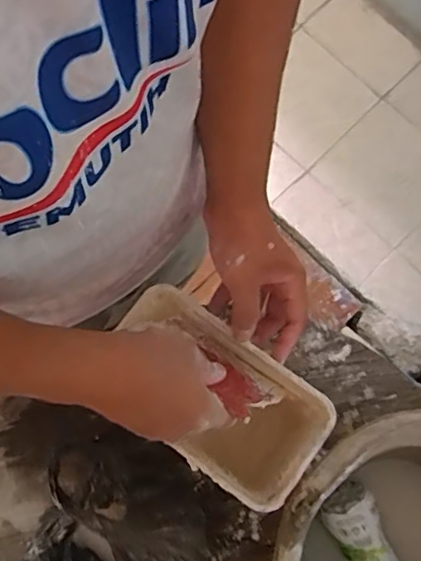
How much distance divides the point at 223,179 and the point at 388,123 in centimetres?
126.2

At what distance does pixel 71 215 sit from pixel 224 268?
17.6cm

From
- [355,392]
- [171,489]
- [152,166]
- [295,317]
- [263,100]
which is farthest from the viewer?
[355,392]

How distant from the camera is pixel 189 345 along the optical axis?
431 millimetres

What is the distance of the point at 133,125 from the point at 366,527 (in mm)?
412

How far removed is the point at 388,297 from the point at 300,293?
40.20 inches

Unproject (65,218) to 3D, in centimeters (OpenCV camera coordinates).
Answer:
(-8.3, -3.6, 33.2)

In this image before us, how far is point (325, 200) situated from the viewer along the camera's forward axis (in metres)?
1.552

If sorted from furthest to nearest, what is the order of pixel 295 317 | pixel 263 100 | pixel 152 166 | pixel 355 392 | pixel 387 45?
pixel 387 45
pixel 355 392
pixel 295 317
pixel 263 100
pixel 152 166

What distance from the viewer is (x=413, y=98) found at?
159.2 centimetres

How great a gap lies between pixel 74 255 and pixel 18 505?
1.170ft

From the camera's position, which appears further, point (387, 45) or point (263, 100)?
point (387, 45)

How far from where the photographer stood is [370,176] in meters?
1.569

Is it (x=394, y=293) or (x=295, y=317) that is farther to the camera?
(x=394, y=293)

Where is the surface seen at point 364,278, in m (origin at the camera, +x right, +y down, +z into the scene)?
(0.383, -0.004, 1.454)

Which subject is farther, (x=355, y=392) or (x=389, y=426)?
(x=355, y=392)

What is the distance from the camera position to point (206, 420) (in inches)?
16.20

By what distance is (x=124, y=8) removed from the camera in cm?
25.7

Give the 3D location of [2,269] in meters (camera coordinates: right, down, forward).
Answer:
(-0.128, -0.007, 0.353)

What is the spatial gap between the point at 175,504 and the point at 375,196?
118.7 centimetres

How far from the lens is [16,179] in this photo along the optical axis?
274 mm

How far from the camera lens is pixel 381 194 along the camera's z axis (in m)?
1.549

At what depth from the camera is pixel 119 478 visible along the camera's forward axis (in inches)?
20.70
